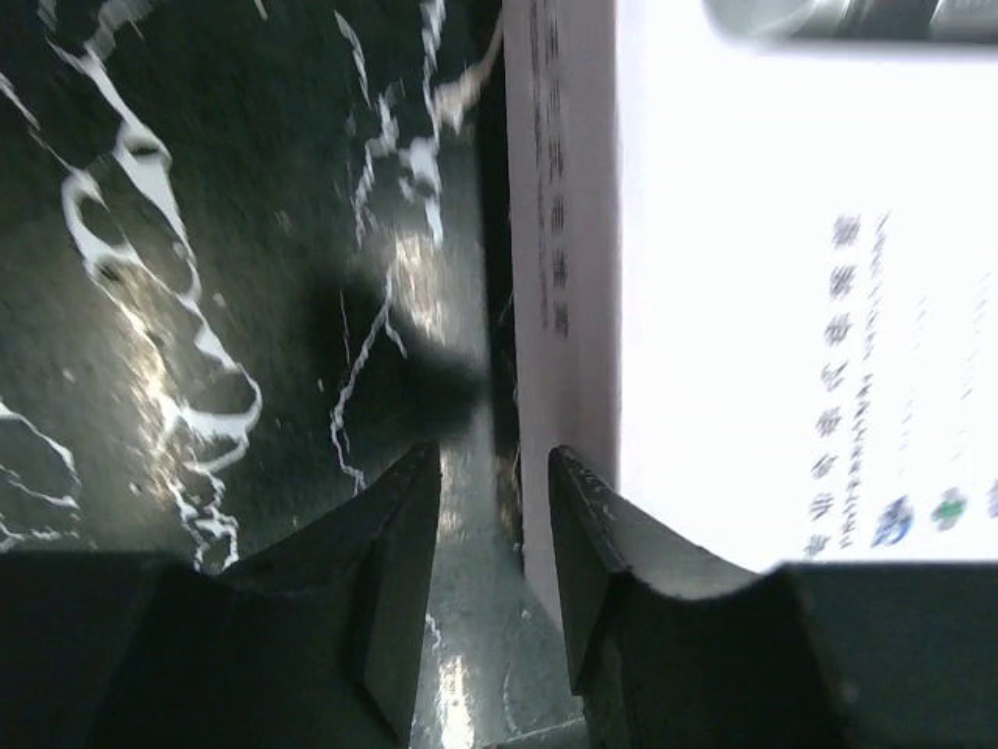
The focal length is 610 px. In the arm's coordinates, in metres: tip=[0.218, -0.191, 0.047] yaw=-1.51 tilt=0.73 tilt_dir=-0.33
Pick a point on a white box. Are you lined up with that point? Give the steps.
White box: at (777, 209)
Spot straight below the gripper: (457, 423)
Gap right in the image ≈ 0.053 m
Gap up in the image ≈ 0.059 m
Image right, in the arm's axes = (cos(yaw), sin(yaw)) = (cos(-1.51), sin(-1.51)) = (0.061, -0.998)
Image up, in the arm's axes = (-sin(yaw), cos(yaw)) = (0.998, 0.061)
Move = gap right × image right + gap up × image up = 0.053 × (0.061, -0.998) + 0.059 × (0.998, 0.061) = (0.062, -0.049) m
Target = tip + move = (0.218, -0.191) + (0.062, -0.049) = (0.280, -0.240) m
Distance to move = √(0.062² + (-0.049)²) = 0.079 m
Lined up (within 0.02 m)? 0.079 ≥ 0.02, so no
